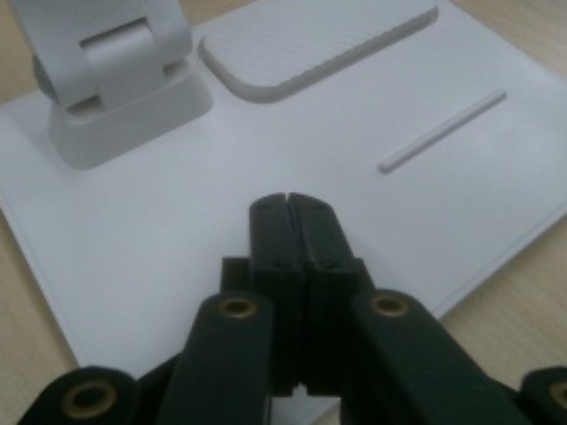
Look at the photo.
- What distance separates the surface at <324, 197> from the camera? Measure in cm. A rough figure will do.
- about 13 cm
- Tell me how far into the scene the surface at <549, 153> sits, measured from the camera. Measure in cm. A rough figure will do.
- about 14 cm
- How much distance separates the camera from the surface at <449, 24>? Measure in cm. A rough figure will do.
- about 17 cm
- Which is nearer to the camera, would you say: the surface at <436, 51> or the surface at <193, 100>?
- the surface at <193, 100>
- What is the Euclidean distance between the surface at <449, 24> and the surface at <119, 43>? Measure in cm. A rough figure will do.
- about 12 cm
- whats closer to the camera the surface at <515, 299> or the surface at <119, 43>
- the surface at <119, 43>
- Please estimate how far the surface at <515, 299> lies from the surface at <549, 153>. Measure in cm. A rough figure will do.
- about 5 cm
